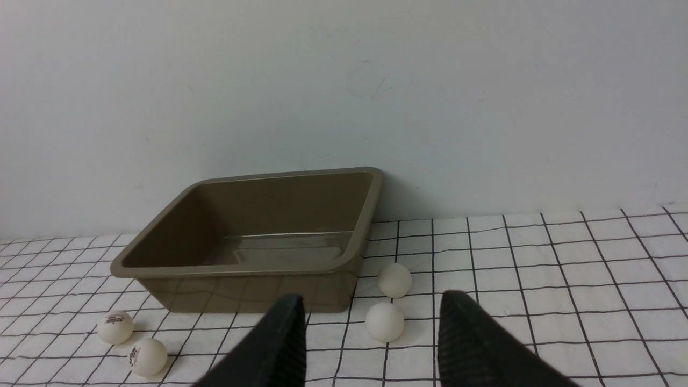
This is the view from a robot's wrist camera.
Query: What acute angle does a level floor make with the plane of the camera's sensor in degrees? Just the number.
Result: 62
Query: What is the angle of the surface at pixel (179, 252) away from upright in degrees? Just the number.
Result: 8
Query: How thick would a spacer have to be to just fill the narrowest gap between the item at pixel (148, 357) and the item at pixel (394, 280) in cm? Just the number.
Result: 24.1
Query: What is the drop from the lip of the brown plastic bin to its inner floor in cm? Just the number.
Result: 8.7
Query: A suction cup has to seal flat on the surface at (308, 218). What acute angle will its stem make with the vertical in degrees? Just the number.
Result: 88
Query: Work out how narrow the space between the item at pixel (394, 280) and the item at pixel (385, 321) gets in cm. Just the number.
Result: 4.5
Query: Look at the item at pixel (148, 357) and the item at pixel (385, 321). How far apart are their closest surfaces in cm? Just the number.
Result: 21.9
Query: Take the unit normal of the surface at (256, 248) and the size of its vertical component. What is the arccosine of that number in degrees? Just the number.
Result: 1
